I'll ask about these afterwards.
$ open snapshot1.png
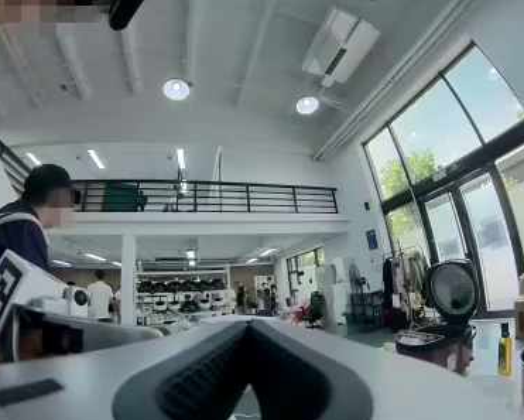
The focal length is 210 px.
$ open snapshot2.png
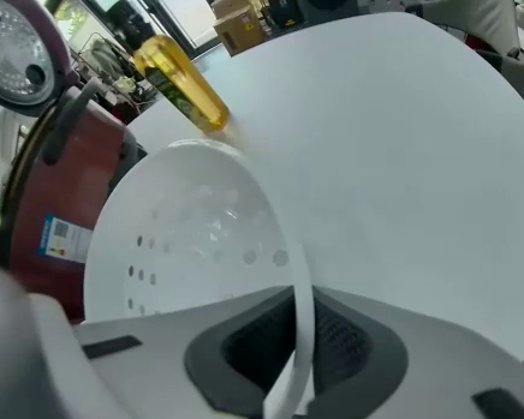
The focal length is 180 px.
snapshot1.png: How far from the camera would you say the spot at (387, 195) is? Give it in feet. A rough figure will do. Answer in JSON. {"estimate_ft": 16}
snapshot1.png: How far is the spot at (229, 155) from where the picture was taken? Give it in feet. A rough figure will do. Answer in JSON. {"estimate_ft": 19}
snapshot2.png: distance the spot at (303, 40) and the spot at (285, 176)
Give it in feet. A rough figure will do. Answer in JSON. {"estimate_ft": 1}
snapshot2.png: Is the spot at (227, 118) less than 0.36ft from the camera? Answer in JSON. {"estimate": false}
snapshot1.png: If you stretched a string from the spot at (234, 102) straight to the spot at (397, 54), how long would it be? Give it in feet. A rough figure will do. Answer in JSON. {"estimate_ft": 14}
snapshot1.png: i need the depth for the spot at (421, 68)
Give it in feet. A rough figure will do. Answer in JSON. {"estimate_ft": 11}
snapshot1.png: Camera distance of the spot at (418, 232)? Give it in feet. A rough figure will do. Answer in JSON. {"estimate_ft": 13}
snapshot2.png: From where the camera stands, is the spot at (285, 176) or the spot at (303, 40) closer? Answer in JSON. {"estimate": "spot at (285, 176)"}
